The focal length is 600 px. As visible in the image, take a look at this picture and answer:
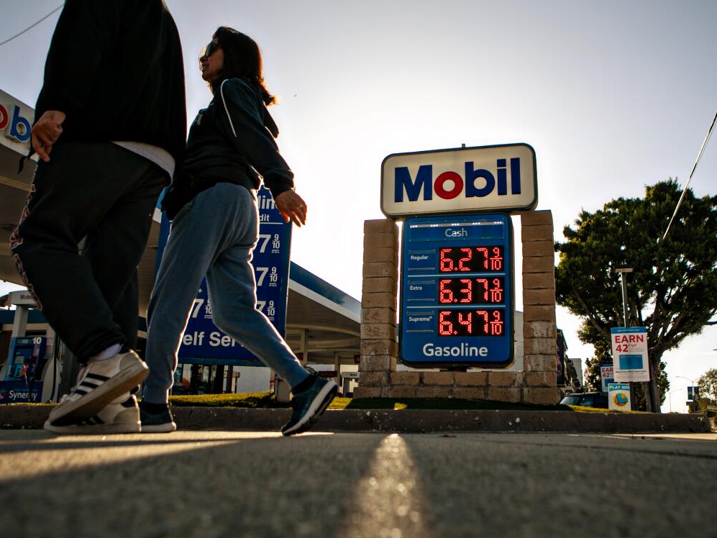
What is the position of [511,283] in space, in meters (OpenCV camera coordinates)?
(2.34, 0.22, 9.16)

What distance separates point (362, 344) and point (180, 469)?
8727 millimetres

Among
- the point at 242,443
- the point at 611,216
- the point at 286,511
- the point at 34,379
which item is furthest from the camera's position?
the point at 611,216

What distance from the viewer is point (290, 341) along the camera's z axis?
112 ft

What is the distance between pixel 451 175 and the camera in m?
10.3

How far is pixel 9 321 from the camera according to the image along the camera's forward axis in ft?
74.2

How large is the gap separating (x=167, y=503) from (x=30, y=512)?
0.15 metres

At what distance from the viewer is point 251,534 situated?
576 mm

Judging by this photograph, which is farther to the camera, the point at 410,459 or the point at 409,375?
the point at 409,375

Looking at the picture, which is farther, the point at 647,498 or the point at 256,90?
the point at 256,90

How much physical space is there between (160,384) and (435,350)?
686 cm

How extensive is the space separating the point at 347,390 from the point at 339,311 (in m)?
26.9

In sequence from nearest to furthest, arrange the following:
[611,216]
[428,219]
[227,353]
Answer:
1. [227,353]
2. [428,219]
3. [611,216]

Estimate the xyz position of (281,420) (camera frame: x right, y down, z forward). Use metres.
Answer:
(-0.66, 1.29, 5.06)

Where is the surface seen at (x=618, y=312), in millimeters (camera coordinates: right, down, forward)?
(10662, 1786, 24738)

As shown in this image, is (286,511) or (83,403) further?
(83,403)

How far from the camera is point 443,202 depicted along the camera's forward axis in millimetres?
10142

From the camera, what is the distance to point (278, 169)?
9.72 ft

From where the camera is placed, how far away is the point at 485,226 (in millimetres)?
9549

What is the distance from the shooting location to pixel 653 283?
2364cm

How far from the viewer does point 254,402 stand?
20.7 feet

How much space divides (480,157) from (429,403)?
195 inches

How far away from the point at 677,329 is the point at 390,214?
18.4 metres
